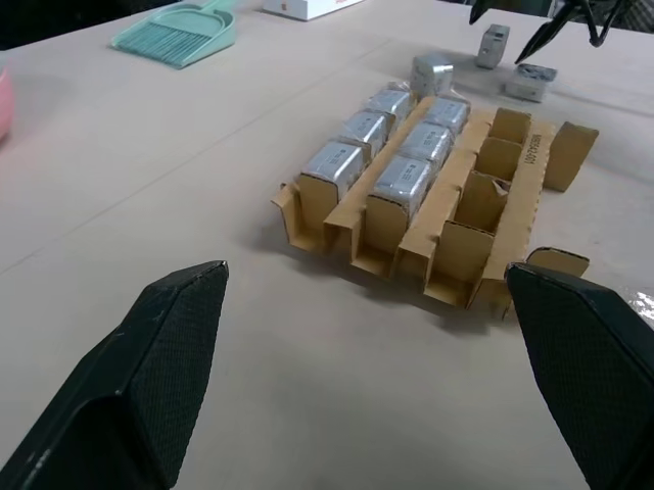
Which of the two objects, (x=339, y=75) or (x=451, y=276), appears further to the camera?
(x=339, y=75)

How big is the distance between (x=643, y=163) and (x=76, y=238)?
0.422 meters

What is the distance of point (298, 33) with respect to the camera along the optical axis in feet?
1.784

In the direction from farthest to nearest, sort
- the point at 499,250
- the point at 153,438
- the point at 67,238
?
the point at 67,238 > the point at 499,250 > the point at 153,438

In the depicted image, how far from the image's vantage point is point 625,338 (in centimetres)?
6.3

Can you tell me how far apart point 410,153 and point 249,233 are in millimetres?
111

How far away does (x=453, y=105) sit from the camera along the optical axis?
296mm

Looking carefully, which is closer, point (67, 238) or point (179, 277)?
point (179, 277)

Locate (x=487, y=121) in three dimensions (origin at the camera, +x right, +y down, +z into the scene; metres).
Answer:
(0.118, -0.094, 0.295)

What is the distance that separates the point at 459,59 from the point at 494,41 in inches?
1.75

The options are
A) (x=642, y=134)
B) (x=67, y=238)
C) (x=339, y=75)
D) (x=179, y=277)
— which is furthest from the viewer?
(x=339, y=75)

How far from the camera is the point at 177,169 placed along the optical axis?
0.296 m

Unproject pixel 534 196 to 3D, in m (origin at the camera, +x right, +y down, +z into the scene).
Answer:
(0.118, -0.030, 0.227)

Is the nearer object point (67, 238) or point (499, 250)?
point (499, 250)

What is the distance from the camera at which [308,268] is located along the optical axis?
0.754 ft

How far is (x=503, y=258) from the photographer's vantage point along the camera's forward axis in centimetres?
19.4

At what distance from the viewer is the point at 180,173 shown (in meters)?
0.293

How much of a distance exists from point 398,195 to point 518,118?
142 millimetres

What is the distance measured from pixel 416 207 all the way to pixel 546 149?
0.111 meters

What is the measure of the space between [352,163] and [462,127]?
3.82 inches

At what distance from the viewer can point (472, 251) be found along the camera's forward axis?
20.8 centimetres

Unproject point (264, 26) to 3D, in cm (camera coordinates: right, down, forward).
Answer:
(-9.1, -31.8, 56.5)

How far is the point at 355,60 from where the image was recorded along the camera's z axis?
1.550 feet
